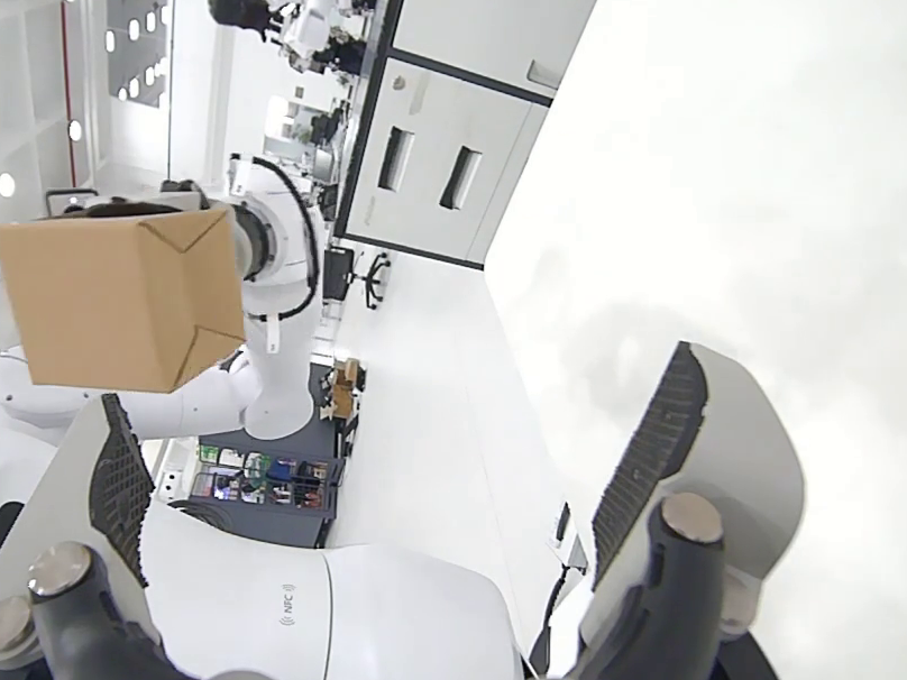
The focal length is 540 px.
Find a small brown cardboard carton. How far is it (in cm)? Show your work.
Pixel: (115, 300)
Endpoints: (114, 217), (124, 390)
Size in the image = sqrt((124 - 114)**2 + (390 - 217)**2) = 173 px
True size ~ 8.2 cm
Depth = focal length * true size / size in the image = 540 * 8.2 / 173 = 25.6 cm
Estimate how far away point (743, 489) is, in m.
0.078
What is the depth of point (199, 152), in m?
6.834
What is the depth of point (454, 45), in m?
0.859
